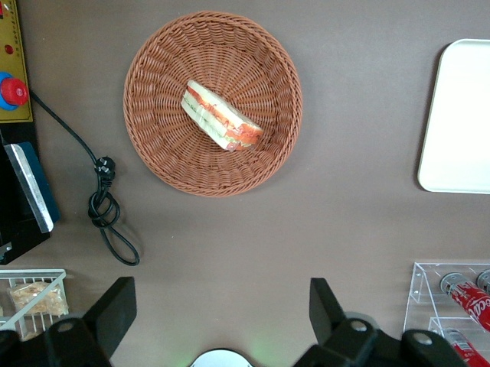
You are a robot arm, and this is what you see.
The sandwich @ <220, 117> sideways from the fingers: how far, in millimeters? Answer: Left by 25 millimeters
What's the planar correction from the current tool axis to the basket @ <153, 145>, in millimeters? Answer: Left by 151 millimeters, up by 65 millimeters
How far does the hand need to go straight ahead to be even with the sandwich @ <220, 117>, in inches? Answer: Around 11.7 inches
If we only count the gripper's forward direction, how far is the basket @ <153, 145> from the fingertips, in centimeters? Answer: Around 37.7 centimeters
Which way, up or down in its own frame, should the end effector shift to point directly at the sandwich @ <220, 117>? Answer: Up
